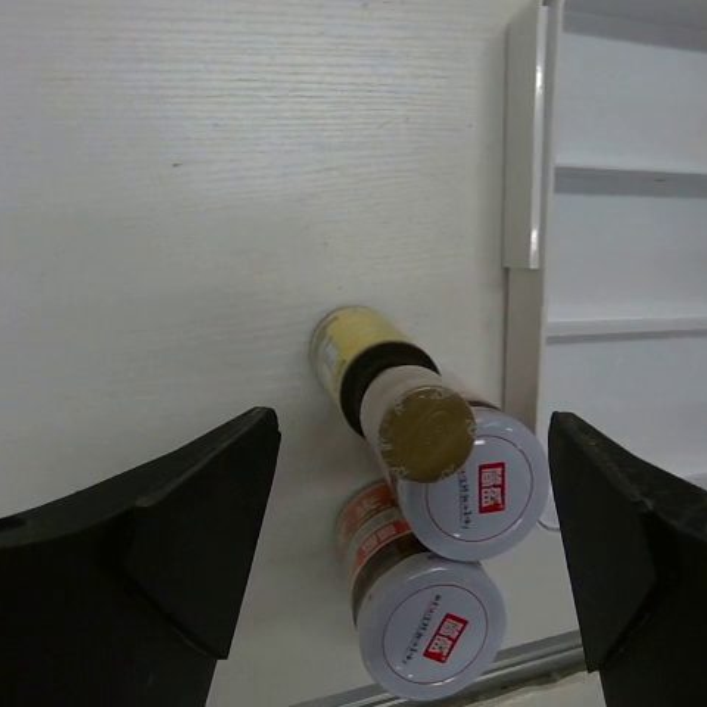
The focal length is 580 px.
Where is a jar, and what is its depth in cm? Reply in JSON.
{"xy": [430, 617], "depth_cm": 22.9}
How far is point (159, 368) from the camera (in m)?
0.275
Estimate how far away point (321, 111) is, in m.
0.275
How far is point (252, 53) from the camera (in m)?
0.263
